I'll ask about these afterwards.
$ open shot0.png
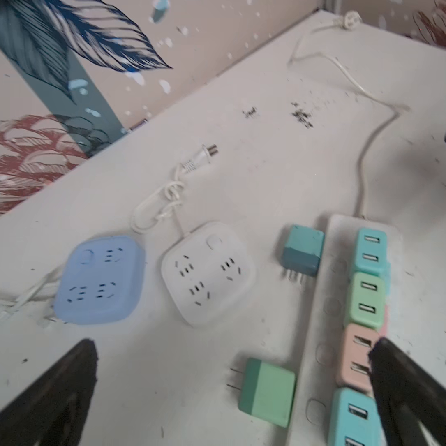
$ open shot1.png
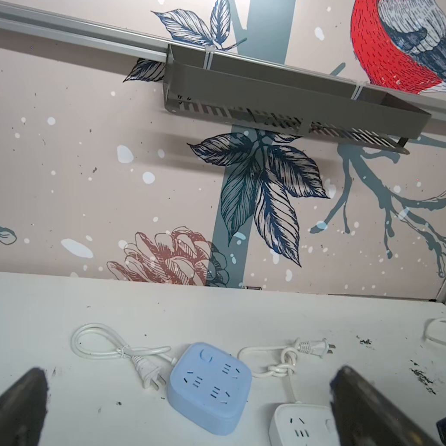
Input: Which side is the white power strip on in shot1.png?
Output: Right.
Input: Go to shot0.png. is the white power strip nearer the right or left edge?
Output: Right.
